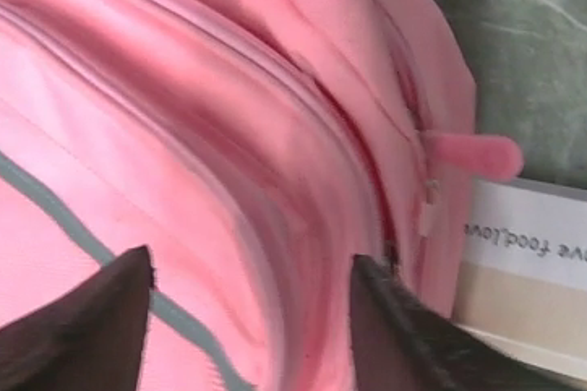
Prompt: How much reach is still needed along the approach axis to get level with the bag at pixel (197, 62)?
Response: Approximately 8.6 centimetres.

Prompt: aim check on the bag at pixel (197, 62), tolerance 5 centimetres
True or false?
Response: True.

